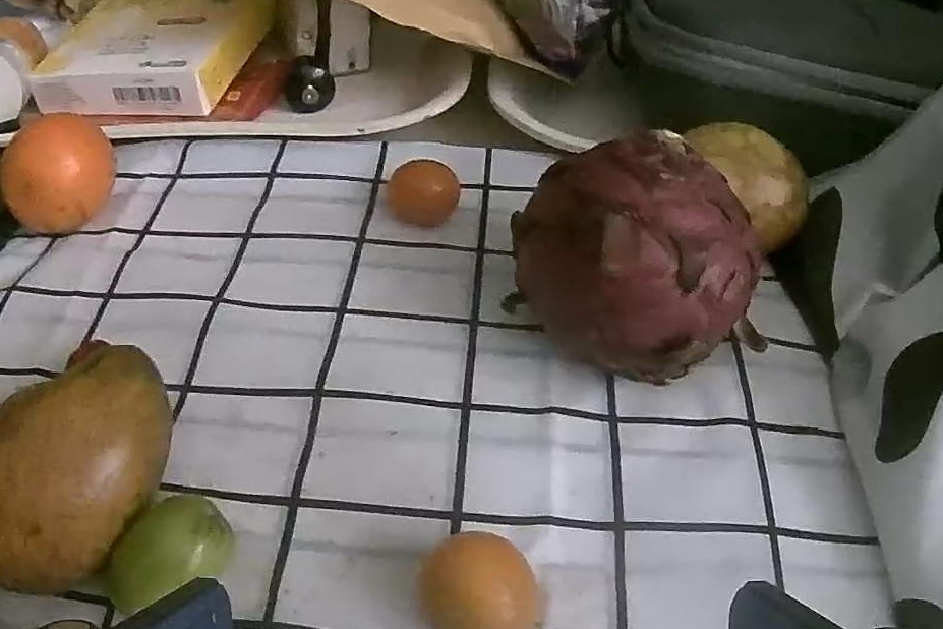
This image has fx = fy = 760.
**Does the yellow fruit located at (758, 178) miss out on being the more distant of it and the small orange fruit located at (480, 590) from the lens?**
No.

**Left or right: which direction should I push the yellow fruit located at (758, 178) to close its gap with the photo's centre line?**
Left.

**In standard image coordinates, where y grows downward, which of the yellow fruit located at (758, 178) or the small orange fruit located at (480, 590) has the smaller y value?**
The yellow fruit.

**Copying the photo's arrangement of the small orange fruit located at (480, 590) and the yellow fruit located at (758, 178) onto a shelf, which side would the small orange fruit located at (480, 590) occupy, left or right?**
Left.

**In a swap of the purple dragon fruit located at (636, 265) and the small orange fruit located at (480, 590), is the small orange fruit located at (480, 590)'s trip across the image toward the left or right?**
Right.

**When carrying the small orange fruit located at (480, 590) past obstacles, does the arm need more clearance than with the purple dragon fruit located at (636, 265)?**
No.

